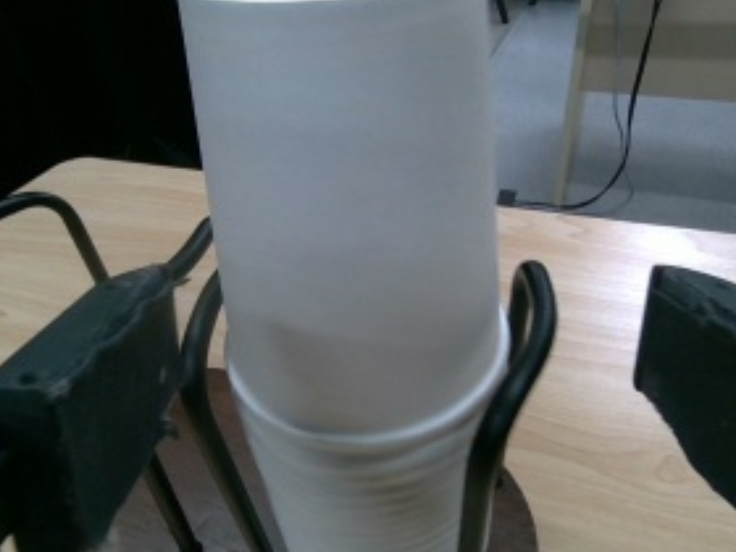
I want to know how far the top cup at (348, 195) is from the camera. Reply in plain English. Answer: Depth: 10 cm.
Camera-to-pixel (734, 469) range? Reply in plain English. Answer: Depth: 7 cm.
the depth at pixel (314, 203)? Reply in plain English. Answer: Approximately 10 cm.
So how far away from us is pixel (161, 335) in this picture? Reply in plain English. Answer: I'd estimate 9 cm.
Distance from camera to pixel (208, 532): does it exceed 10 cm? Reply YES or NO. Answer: YES
